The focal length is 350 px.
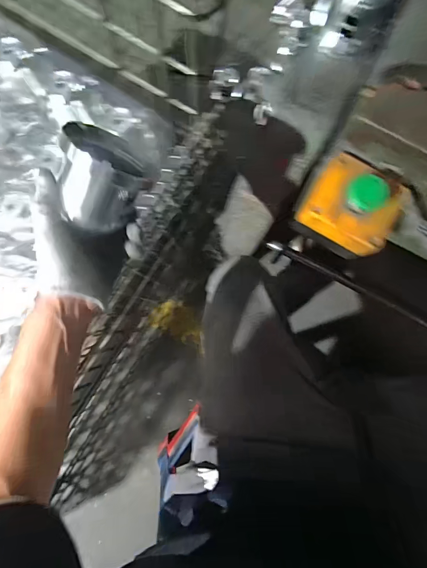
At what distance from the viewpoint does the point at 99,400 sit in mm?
1013

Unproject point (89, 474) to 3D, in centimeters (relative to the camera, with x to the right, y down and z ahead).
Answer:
(-36.2, 55.7, 100.8)

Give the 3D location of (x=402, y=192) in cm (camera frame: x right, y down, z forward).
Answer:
(18.5, -9.0, 33.7)

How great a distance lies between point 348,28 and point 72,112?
436 mm

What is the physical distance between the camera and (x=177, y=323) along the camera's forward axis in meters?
1.052

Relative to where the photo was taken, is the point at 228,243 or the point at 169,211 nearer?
the point at 169,211

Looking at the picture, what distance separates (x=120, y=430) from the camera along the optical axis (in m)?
1.009

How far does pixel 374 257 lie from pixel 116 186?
0.988 metres

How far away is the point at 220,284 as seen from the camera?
593 millimetres

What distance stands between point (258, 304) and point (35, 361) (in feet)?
1.097

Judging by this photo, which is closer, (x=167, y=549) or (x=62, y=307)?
(x=62, y=307)

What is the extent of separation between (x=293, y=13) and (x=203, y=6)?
10.50 inches

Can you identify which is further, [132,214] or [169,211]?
[169,211]

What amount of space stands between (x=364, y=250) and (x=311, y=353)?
767 millimetres

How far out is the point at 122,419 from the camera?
101.6cm

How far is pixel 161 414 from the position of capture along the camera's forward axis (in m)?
1.005

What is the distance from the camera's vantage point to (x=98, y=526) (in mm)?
984

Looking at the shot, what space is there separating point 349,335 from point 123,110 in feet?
3.479

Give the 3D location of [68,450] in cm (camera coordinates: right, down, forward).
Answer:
(-41.8, 48.0, 99.4)

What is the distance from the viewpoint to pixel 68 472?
996 millimetres

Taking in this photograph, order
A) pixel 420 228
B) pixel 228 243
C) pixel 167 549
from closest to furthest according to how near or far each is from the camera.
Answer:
pixel 167 549
pixel 420 228
pixel 228 243

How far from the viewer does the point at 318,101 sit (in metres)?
0.476

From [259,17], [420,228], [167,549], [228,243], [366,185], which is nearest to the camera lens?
[366,185]
